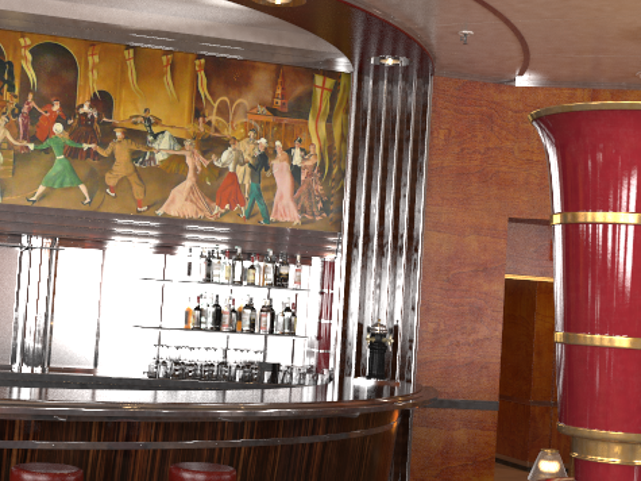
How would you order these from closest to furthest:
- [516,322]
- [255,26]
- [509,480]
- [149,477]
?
[149,477], [255,26], [509,480], [516,322]

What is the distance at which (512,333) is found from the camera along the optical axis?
44.1 feet

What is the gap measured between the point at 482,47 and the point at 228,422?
12.3 feet

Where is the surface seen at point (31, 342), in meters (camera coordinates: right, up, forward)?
(-2.20, -0.78, 8.99)

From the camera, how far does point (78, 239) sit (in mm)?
9278

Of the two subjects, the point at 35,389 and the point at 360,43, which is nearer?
the point at 35,389

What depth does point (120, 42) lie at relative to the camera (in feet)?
30.3

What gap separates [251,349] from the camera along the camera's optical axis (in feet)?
32.2

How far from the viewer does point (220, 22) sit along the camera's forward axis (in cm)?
949

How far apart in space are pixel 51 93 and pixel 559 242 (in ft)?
23.9

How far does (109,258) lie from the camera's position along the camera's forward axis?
9.41 m

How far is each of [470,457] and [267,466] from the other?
327 centimetres

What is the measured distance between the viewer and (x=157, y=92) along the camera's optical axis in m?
9.38

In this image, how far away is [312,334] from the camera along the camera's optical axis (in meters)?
9.96

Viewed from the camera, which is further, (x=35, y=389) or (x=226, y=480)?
(x=35, y=389)

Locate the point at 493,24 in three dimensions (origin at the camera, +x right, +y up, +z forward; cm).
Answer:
(118, 147, 826)

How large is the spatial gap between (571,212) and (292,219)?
294 inches

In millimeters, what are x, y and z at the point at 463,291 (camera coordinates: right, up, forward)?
(1169, -415, 9931)

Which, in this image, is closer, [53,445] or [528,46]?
[53,445]

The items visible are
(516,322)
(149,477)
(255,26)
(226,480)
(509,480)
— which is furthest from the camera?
(516,322)

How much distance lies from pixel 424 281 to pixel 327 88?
5.81ft

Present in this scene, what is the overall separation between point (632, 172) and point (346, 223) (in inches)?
297

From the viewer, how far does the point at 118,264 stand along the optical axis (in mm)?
9440
